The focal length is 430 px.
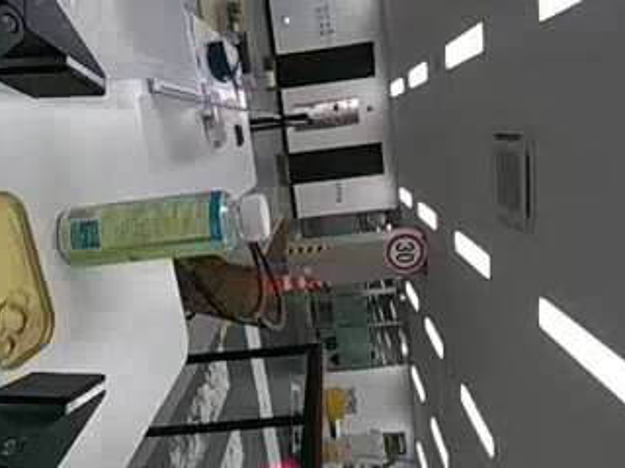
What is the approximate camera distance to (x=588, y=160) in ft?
9.124

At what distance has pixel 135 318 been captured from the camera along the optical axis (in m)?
0.498

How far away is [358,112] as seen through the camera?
9.929m

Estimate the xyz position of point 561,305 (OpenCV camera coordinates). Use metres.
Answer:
(1.920, 0.550, 3.298)

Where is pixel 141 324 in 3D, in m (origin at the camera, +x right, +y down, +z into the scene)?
(-0.208, 0.110, 0.510)

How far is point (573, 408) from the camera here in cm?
331.1

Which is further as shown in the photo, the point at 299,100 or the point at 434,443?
the point at 299,100

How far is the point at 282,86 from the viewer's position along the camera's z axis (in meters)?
9.809

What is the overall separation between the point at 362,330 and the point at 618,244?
8.798 metres

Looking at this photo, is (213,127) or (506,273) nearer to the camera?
(213,127)

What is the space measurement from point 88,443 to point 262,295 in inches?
48.37

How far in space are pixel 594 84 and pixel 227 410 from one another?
3547 mm

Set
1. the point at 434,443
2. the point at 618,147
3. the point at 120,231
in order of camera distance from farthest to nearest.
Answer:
the point at 434,443 > the point at 618,147 > the point at 120,231

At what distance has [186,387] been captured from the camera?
274.5 centimetres

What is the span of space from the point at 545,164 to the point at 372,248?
4369mm

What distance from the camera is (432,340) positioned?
806.7 cm

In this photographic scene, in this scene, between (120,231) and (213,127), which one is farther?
(213,127)

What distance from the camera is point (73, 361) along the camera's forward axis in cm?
38.0

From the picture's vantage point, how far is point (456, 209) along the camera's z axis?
579.0 cm

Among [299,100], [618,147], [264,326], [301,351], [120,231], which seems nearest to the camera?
[120,231]

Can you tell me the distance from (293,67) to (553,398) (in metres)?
8.364

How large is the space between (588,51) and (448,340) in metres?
5.314

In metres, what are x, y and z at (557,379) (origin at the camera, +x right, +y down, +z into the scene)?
(2.014, 1.198, 3.514)
